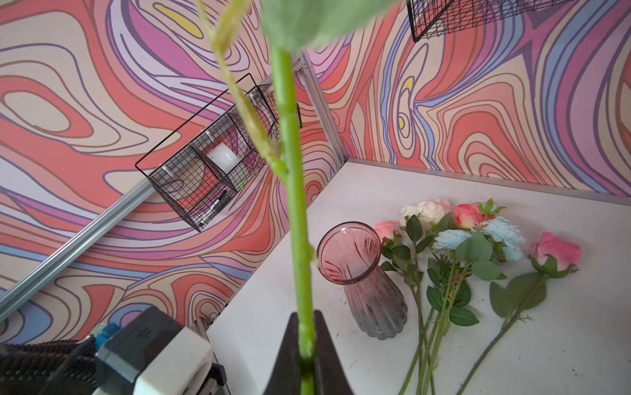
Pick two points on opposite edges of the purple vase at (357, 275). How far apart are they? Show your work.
Physical size: about 21.6 cm
Edge pixels: (337, 225), (384, 339)
Apparent size = sqrt((384 - 337)^2 + (339 - 225)^2) = 123 px
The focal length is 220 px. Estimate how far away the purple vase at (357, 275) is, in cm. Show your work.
Distance from the camera = focal length * physical size / apparent size = 220 * 21.6 / 123 = 38.6 cm
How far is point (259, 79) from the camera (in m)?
0.641
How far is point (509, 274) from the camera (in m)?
0.396
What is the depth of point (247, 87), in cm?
62.4
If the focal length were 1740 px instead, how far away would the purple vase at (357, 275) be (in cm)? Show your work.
Distance from the camera = focal length * physical size / apparent size = 1740 * 21.6 / 123 = 305.6 cm
